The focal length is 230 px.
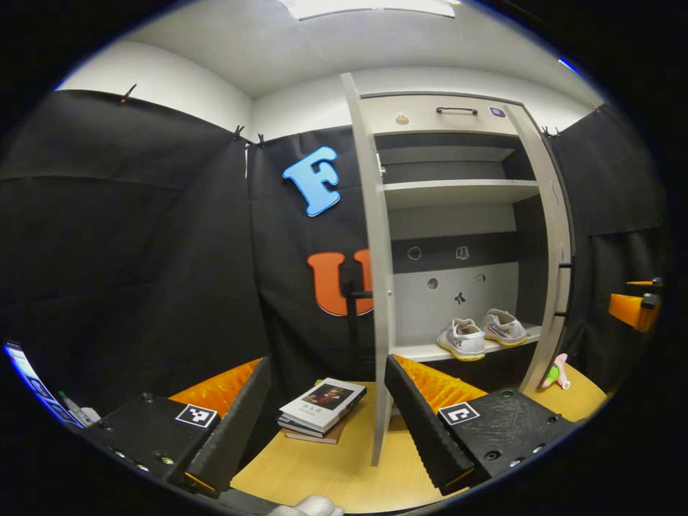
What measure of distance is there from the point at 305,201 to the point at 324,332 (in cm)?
70.3

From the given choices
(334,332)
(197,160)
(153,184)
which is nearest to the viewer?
(153,184)

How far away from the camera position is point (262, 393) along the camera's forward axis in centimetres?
11.2

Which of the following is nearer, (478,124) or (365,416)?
(478,124)

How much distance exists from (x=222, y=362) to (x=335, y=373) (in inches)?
21.69

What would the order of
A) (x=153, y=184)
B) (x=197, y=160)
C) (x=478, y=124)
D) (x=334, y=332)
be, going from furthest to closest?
(x=334, y=332) → (x=197, y=160) → (x=153, y=184) → (x=478, y=124)

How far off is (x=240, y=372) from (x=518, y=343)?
54.1 cm

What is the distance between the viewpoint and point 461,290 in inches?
27.23

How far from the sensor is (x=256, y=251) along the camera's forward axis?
104.5 cm

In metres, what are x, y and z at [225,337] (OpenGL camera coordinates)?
(-0.483, -0.370, -0.799)

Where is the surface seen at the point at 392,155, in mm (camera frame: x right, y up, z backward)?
(149, 349, -620)

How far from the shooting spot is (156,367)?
495mm

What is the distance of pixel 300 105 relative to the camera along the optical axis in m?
1.44

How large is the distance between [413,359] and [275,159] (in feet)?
3.75

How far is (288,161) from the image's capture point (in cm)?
104.0

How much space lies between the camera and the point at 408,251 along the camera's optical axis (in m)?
0.72

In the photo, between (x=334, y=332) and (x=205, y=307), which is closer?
(x=205, y=307)

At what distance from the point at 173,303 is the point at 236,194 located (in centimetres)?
61.4

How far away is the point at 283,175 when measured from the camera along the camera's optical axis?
103.6 cm

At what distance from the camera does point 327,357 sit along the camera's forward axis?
101.5 cm

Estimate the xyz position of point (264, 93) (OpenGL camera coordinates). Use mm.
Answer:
(-716, 1751, -1512)

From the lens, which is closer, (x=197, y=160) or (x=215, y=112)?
(x=197, y=160)

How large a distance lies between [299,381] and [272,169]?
1.27m
